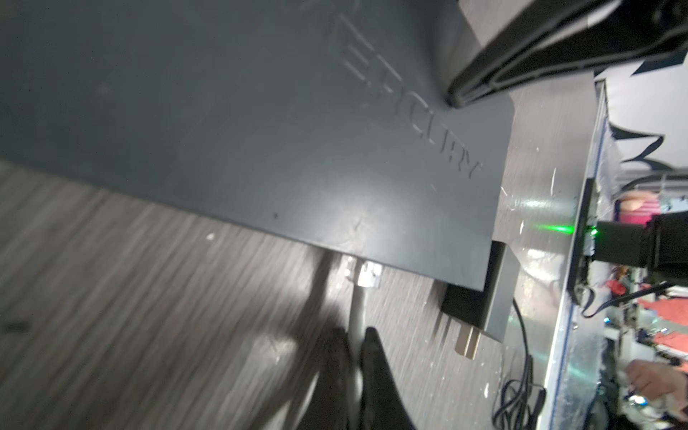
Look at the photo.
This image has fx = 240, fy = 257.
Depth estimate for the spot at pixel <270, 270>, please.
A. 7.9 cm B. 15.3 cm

A

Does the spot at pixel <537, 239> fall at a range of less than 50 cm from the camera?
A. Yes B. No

A

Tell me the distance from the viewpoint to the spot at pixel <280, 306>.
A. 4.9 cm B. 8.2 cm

B

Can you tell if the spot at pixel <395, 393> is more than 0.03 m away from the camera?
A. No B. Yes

B

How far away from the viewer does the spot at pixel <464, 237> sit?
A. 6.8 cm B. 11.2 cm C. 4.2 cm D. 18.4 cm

B

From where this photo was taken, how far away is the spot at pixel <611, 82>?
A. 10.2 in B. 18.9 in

B

